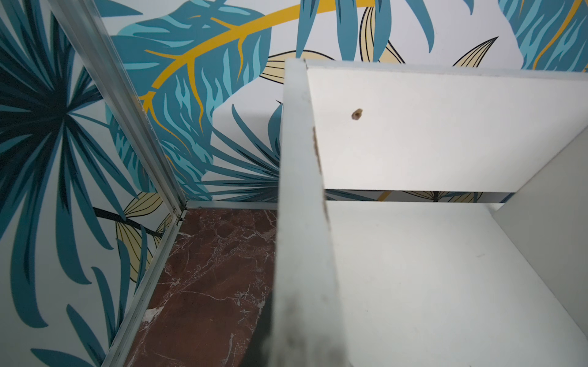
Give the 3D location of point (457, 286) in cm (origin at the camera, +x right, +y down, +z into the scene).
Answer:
(11.7, 6.9, 14.6)

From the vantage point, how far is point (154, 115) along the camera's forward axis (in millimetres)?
377

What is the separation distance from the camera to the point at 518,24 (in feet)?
0.967

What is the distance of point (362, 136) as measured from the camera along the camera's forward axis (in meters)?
0.132

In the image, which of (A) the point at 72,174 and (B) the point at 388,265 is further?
(A) the point at 72,174

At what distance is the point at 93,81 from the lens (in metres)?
0.308

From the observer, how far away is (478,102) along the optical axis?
11.8 centimetres

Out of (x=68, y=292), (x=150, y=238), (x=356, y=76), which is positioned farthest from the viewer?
(x=150, y=238)

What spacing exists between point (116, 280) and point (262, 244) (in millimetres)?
259

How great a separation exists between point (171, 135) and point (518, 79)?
18.34 inches

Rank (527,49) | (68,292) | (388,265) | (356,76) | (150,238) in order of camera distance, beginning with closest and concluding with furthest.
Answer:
(356,76) < (388,265) < (68,292) < (527,49) < (150,238)

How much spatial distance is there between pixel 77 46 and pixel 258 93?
0.804ft

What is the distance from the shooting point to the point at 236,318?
343mm

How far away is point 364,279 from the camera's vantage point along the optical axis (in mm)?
145

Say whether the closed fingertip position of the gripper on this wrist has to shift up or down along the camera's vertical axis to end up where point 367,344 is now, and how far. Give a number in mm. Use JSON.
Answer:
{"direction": "down", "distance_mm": 38}

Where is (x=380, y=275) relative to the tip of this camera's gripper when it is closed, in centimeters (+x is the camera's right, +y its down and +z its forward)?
(6.3, 1.2, 5.2)

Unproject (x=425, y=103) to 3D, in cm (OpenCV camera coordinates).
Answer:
(7.6, -4.3, 11.8)

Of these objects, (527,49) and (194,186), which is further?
(194,186)

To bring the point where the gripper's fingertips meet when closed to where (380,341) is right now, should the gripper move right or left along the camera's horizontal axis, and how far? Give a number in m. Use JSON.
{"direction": "right", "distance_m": 0.051}

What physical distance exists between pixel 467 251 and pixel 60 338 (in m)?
0.480

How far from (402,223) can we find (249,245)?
32.6 cm

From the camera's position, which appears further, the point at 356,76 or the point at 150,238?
the point at 150,238

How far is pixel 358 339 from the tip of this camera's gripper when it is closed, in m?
0.059

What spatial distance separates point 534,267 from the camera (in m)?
0.158

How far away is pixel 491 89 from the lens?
4.47 inches

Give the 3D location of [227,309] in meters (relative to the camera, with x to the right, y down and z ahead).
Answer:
(-0.112, 0.203, 0.351)

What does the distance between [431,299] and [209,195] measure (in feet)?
1.605
